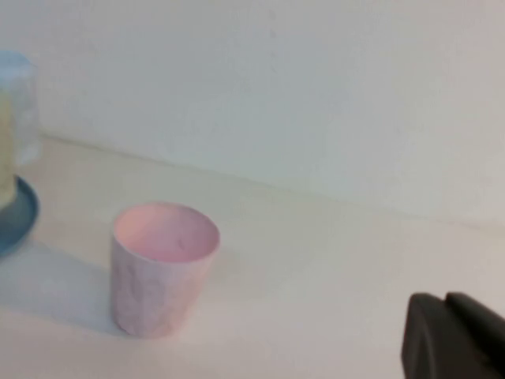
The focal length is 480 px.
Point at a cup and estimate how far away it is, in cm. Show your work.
Position in the image: (166, 242)
Opposite edges: (165, 203), (165, 335)
Apparent span = 335 - 203 = 132 px
Physical span ≈ 9.8 cm
Distance from the camera = focal length · physical span / apparent span = 480 · 9.8 / 132 = 35.6 cm
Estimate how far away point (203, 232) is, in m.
0.357
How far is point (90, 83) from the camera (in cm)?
54.5
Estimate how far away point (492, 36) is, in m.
0.486
